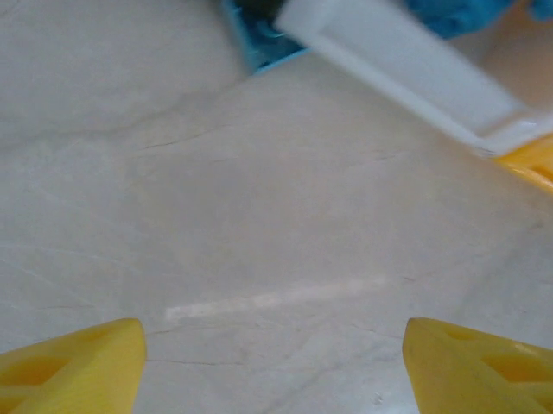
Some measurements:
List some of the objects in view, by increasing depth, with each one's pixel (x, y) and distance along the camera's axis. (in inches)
- blue object: [263, 47]; 5.3 in
- white plastic box: [491, 90]; 5.4 in
- yellow plastic object: [533, 162]; 6.1 in

